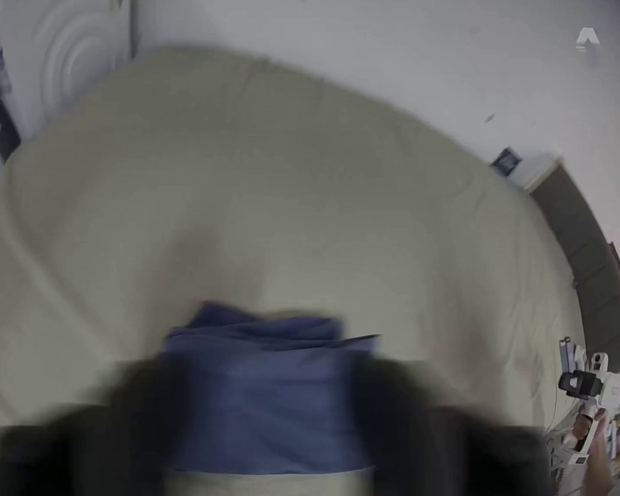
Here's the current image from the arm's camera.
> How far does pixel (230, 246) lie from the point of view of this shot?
35.6 cm
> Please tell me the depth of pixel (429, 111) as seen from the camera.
91.7 cm
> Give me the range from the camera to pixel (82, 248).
26.3 cm
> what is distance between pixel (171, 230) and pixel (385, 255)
36.9 cm
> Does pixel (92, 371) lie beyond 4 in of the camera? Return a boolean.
true
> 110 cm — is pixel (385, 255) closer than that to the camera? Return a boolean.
true
